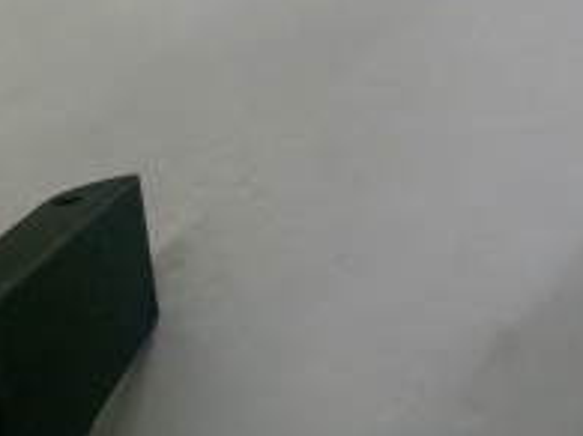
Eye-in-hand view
Let me know the depth of the spot at pixel [43, 171].
A: 39.0 cm
B: 71.5 cm
C: 11.6 cm
D: 21.3 cm
Answer: C: 11.6 cm
Quick one: depth of the spot at pixel [252, 422]?
A: 9.5 cm
B: 6.4 cm
C: 2.9 cm
D: 4.3 cm
Answer: A: 9.5 cm
Which one is less deep in the scene, the spot at pixel [243, 419] or the spot at pixel [46, 374]?
A: the spot at pixel [46, 374]
B: the spot at pixel [243, 419]
Answer: A: the spot at pixel [46, 374]
What's the spatial distance between the spot at pixel [420, 141] and the spot at pixel [348, 276]?
A: 4.4 cm
B: 2.7 cm
Answer: B: 2.7 cm
Find the distance between the spot at pixel [348, 276] and the camera.
A: 15.5 cm
B: 35.9 cm
C: 10.2 cm
D: 23.6 cm
Answer: C: 10.2 cm
Distance, the spot at pixel [43, 171] to the spot at pixel [100, 61]?
A: 2.3 cm
B: 1.1 cm
Answer: A: 2.3 cm
Using depth, how far is the spot at pixel [252, 422] from the spot at pixel [46, 374]?
A: 7.0 cm
B: 3.5 cm
Answer: B: 3.5 cm
